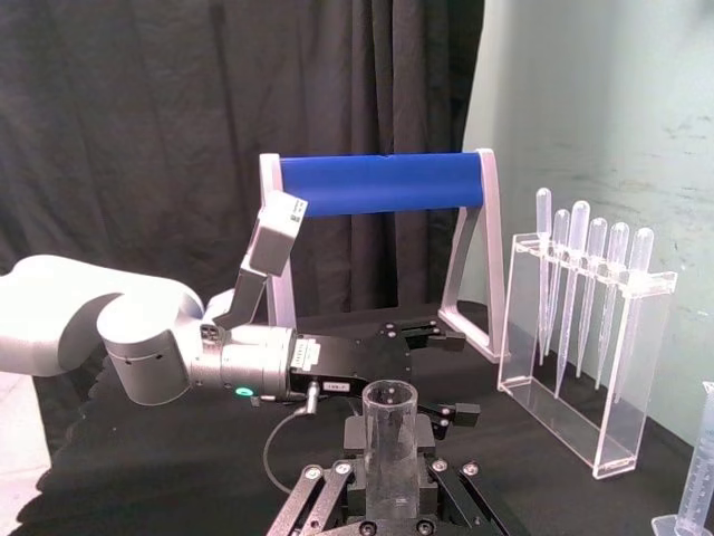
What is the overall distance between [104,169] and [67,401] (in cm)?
63.5

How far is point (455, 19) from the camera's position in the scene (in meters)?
0.998

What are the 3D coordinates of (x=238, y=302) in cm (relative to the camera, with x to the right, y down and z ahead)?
(-8.5, 2.1, 31.2)

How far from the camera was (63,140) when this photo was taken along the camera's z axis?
1126 millimetres

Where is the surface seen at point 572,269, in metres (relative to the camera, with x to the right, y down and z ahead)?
(0.203, -0.003, 0.414)

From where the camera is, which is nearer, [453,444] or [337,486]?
[337,486]

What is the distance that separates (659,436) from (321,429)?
1.145 feet

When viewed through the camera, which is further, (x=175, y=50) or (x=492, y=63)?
(x=492, y=63)

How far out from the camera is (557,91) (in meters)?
0.967

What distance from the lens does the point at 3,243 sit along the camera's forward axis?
119.5 centimetres

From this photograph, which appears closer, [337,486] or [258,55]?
[337,486]

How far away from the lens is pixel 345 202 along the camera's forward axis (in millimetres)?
526

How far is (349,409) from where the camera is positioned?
505 mm

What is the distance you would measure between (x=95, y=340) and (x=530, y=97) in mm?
1056

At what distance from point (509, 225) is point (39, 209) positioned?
4.205 feet

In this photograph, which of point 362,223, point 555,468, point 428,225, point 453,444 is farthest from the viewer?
point 362,223

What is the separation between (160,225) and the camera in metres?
1.202

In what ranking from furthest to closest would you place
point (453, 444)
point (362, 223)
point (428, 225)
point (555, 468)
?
point (362, 223)
point (428, 225)
point (453, 444)
point (555, 468)

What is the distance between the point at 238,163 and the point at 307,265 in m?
0.323

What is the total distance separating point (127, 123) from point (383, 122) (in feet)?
2.184

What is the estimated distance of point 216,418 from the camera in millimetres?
497

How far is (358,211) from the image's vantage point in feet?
1.750

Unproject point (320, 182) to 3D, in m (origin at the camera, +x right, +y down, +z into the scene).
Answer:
(-0.044, -0.105, 0.515)
